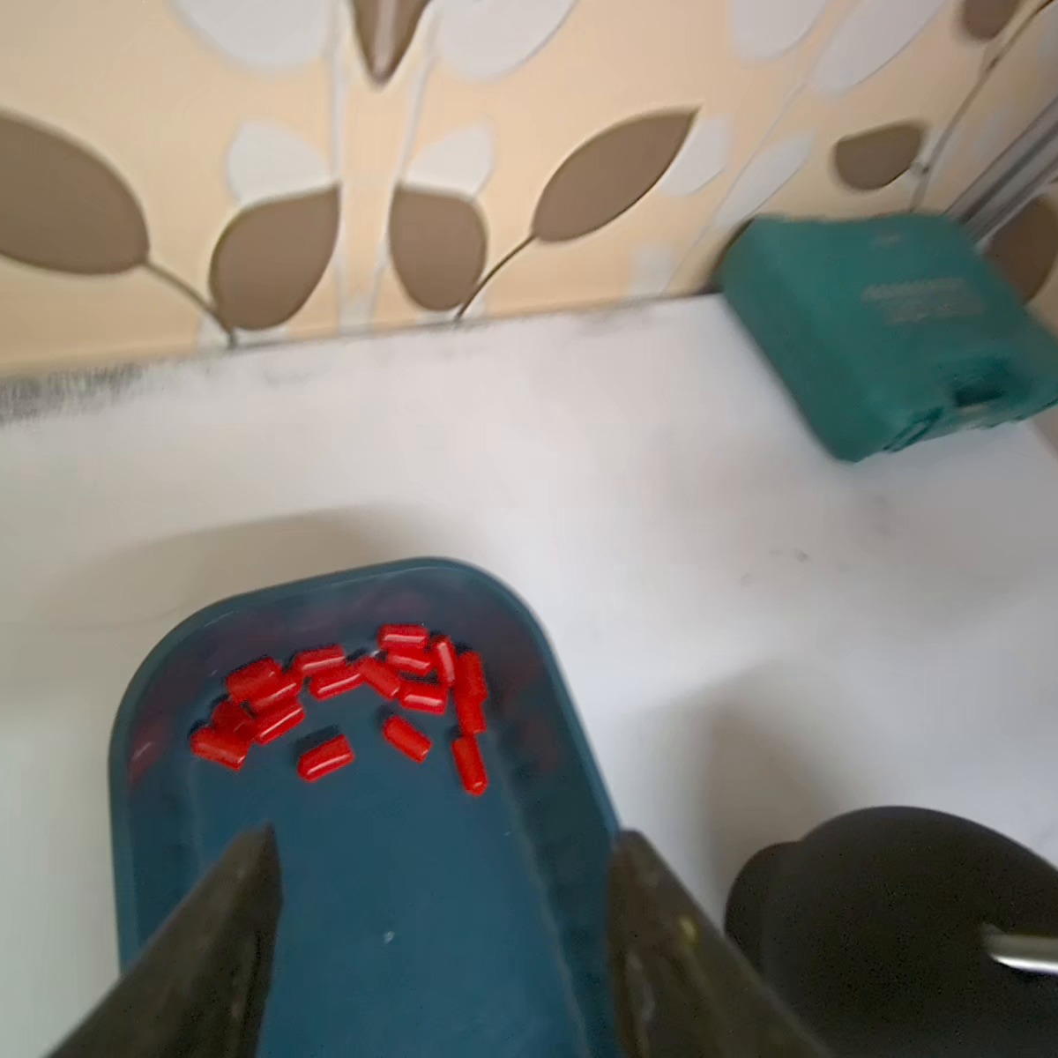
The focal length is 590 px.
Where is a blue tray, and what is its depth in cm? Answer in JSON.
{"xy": [441, 949], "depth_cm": 24.2}
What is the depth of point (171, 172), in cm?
28.5
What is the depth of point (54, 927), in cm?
22.0
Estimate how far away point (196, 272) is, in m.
0.332
